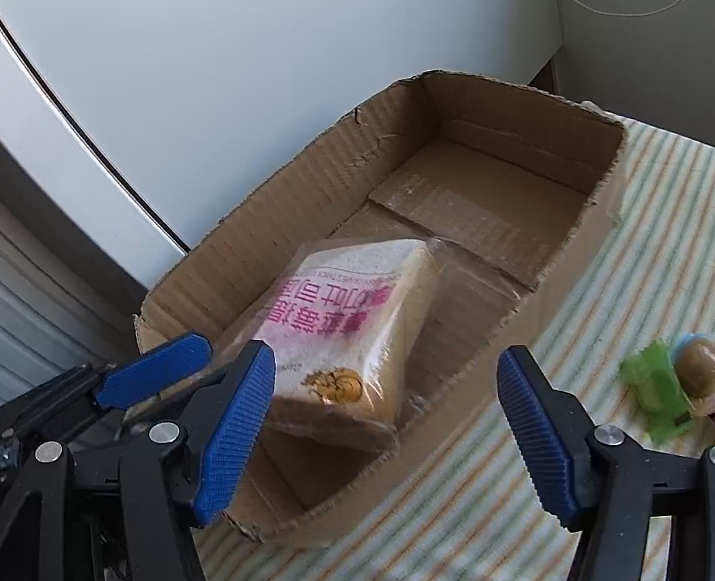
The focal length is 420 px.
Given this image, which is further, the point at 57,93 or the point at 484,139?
the point at 484,139

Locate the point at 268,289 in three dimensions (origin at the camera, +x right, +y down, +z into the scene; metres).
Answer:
(-0.059, 0.000, 0.278)

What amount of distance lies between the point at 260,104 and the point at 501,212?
18.4cm

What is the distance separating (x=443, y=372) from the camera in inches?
8.04

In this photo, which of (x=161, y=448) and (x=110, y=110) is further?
(x=110, y=110)

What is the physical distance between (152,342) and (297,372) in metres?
0.112

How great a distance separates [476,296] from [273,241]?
0.132 meters

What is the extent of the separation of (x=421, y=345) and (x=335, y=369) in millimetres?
72

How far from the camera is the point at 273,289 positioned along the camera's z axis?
0.907 feet

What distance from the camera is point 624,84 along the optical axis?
0.496 m

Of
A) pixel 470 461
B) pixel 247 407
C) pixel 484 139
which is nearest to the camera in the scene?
pixel 247 407

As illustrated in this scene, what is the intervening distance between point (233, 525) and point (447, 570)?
0.091 meters

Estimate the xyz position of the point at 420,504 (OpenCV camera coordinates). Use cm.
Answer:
(2.7, 9.9, 17.4)

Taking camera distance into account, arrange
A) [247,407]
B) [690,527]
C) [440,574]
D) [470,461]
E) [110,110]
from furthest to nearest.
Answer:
[110,110] → [470,461] → [440,574] → [247,407] → [690,527]

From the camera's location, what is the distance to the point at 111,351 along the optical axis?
0.404m

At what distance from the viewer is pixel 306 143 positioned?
32.0 centimetres

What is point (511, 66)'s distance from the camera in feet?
1.524

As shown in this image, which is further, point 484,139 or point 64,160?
point 484,139

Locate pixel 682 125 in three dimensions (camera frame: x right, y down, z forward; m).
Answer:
(0.492, -0.235, 0.460)

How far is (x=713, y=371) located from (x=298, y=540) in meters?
0.191

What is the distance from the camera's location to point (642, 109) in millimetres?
502

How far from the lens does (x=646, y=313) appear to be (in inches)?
6.99

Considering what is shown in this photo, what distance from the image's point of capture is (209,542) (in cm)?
19.6
